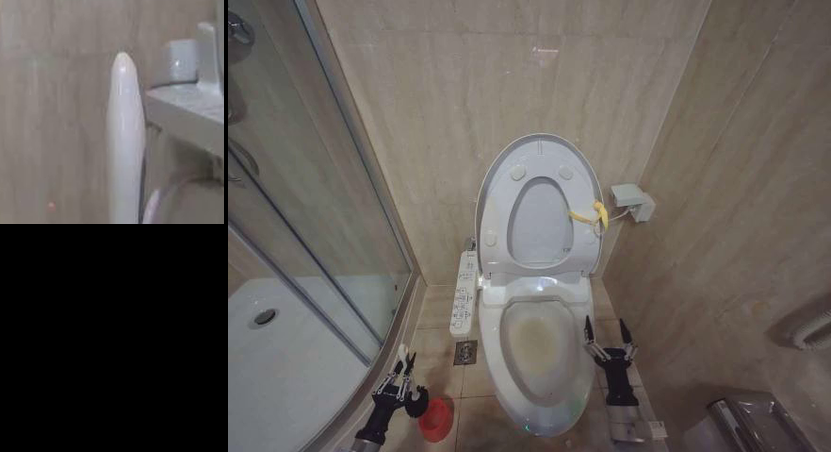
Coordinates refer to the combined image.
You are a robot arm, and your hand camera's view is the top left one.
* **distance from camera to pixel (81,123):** 0.650 m
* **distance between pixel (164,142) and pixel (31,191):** 0.242 m
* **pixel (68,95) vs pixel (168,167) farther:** pixel (68,95)
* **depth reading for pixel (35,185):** 0.621 m
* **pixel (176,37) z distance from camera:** 0.709 m
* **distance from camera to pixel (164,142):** 0.588 m
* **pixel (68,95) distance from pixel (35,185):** 0.135 m
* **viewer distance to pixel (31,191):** 0.618 m
